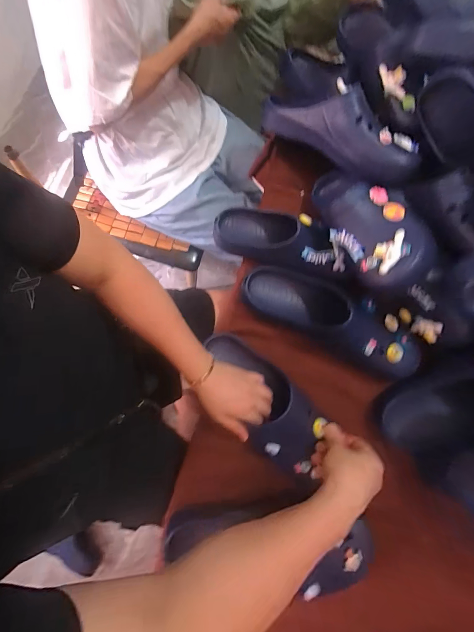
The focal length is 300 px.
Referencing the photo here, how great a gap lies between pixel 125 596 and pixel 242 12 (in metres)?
0.872

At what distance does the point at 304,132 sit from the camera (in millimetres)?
561

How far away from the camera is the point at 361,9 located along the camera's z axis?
21.51 inches

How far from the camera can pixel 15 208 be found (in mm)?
268

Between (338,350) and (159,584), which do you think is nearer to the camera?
(159,584)

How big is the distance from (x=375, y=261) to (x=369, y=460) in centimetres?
25.7

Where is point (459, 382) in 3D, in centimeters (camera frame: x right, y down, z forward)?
(32.0, 9.0, 50.6)

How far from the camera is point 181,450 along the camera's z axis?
60.5 centimetres

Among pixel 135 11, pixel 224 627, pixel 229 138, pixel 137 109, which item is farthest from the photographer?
pixel 229 138

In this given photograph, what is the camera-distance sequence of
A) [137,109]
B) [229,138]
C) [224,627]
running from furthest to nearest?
[229,138]
[137,109]
[224,627]

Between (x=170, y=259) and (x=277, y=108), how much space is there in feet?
1.442

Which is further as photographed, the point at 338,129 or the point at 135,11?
the point at 338,129

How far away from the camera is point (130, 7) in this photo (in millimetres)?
369

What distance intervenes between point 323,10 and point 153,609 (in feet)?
5.518

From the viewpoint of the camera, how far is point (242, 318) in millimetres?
572

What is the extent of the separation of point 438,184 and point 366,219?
128mm

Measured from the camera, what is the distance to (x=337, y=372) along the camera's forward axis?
578 mm

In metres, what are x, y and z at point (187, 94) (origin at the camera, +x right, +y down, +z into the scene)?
(-0.122, -0.537, 0.658)

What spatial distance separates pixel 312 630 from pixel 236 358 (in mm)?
405

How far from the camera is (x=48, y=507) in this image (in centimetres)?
40.4

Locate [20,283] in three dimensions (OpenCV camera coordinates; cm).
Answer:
(-17.9, -2.8, 22.4)

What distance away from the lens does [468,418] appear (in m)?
0.500

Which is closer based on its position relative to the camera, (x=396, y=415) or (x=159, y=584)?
(x=159, y=584)
